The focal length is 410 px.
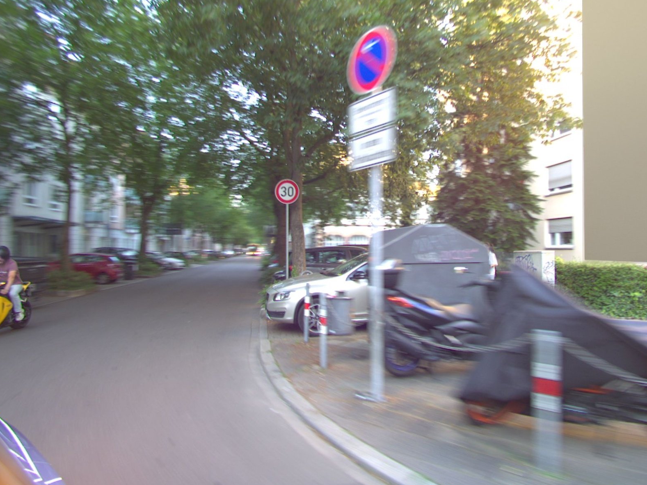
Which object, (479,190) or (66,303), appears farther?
(479,190)

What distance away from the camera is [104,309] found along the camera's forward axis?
1215 centimetres

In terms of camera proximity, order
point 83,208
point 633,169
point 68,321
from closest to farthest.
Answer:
point 68,321 < point 633,169 < point 83,208

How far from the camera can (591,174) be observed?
1841 centimetres

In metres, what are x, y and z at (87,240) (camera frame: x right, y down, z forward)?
(-18.60, -0.16, 33.32)

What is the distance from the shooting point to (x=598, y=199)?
59.0 feet

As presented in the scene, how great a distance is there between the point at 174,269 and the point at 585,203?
29.1 meters

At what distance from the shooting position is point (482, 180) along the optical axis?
18.9m

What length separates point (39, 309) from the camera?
30.2 feet

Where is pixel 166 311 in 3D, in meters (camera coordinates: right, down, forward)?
(-4.23, 1.81, 11.31)

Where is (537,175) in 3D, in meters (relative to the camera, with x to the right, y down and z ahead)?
(9.80, -2.98, 18.23)

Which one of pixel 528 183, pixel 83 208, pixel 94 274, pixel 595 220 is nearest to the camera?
pixel 595 220

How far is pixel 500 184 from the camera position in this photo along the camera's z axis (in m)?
19.7

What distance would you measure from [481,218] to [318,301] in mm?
13712

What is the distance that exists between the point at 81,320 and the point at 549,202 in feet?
70.2

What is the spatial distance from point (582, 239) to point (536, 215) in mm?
3532

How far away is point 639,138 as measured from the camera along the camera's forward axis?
15952 millimetres

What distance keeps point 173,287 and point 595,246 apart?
19610mm

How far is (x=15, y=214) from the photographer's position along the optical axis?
76.5ft

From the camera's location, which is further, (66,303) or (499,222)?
(499,222)

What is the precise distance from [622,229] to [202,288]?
18509mm

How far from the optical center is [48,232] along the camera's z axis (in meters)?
29.1

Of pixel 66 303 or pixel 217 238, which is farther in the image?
pixel 217 238
